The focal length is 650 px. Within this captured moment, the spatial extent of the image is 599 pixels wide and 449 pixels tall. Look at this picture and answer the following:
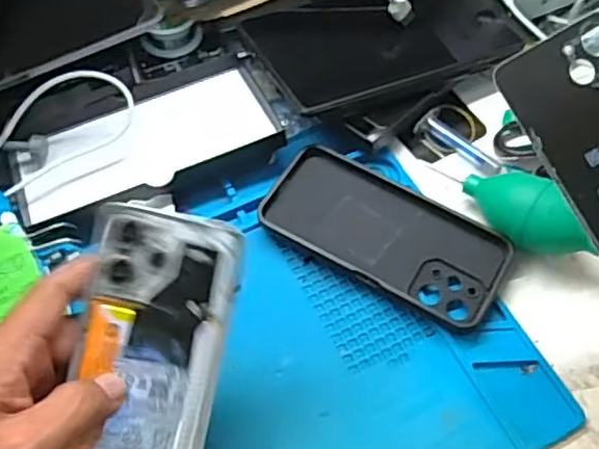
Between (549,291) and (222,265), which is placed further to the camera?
(549,291)

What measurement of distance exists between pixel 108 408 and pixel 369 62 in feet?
1.336

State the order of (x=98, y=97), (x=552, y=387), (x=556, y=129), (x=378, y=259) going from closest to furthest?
1. (x=556, y=129)
2. (x=552, y=387)
3. (x=378, y=259)
4. (x=98, y=97)

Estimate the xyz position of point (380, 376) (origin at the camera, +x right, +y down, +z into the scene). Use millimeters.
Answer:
(53, 99, 419)

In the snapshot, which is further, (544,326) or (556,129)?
(544,326)

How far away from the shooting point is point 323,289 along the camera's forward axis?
1.489ft

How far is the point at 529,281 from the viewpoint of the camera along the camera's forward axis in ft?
1.481

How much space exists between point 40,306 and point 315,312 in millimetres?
187

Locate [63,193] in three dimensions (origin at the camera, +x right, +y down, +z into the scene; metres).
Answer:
(-0.179, -0.023, 0.503)

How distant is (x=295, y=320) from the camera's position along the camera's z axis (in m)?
0.444

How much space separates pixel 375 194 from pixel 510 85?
169mm

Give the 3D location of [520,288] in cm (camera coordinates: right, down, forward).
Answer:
(15.4, 4.5, 44.9)

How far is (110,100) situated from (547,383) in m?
0.390

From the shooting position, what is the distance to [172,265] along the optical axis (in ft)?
1.133

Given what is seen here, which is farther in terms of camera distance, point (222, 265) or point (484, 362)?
point (484, 362)

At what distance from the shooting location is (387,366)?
423mm

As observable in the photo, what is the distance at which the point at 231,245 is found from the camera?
1.144 feet

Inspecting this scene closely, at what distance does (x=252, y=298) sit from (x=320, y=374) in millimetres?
72

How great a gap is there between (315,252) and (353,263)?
2.7cm

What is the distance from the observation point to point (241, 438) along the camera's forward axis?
0.402 m

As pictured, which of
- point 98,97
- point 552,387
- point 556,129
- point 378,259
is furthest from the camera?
point 98,97

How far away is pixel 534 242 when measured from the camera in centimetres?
44.1

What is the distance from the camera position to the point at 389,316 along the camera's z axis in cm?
44.1
